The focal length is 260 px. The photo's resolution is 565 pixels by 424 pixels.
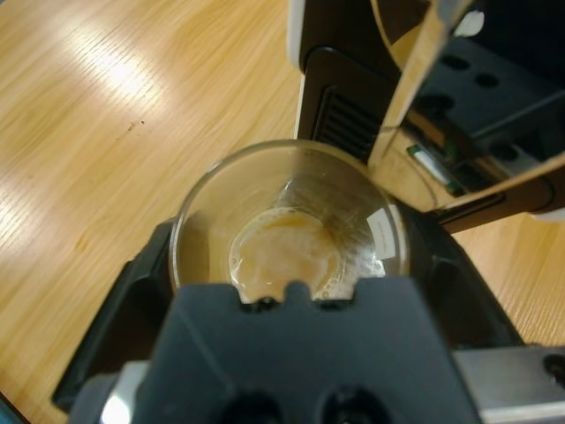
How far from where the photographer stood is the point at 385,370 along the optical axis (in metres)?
0.042

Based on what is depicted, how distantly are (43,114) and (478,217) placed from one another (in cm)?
29.1

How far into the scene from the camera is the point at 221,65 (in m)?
0.219

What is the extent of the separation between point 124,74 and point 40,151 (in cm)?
8.7

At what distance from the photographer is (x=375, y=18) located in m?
0.060

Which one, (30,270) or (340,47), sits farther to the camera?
(30,270)

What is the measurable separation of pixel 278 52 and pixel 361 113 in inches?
7.14

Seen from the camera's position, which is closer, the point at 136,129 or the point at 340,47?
the point at 340,47

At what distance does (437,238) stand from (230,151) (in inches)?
6.35

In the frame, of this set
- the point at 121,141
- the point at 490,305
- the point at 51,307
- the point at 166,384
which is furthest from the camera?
the point at 121,141

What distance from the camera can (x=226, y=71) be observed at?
0.218m

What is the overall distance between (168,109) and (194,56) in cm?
5.5

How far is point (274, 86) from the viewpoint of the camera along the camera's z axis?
21.8 cm

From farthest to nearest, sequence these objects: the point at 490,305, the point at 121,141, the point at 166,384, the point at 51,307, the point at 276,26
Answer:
1. the point at 276,26
2. the point at 121,141
3. the point at 51,307
4. the point at 490,305
5. the point at 166,384

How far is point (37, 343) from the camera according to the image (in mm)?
161

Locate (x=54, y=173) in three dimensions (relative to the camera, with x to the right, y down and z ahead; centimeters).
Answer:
(-16.9, -4.0, 18.7)

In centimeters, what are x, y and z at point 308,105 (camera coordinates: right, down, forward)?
(0.8, -4.8, 10.2)

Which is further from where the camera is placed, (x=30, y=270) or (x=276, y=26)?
(x=276, y=26)

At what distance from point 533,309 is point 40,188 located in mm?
370

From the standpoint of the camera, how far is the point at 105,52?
0.213 m

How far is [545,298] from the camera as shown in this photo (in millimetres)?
194

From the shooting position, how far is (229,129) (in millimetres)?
206

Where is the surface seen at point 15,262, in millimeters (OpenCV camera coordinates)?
(-183, 23, 171)
